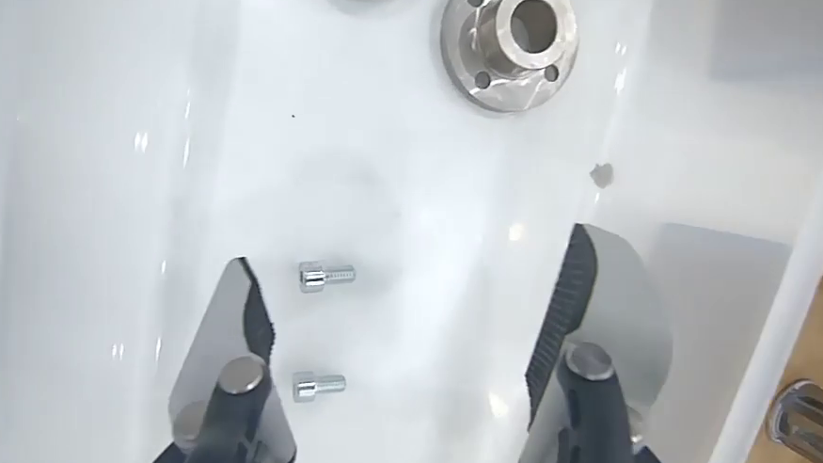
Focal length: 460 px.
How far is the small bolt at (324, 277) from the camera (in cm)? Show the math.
Physical size ≈ 2.3 cm
Edge pixels: (299, 277), (356, 277)
Size in the image = 356 − 299 = 57 px
Depth = focal length × physical size ÷ size in the image = 460 × 2.3 ÷ 57 = 18.6 cm
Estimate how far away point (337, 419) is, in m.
0.21
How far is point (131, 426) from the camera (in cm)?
18.6
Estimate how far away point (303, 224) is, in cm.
18.8
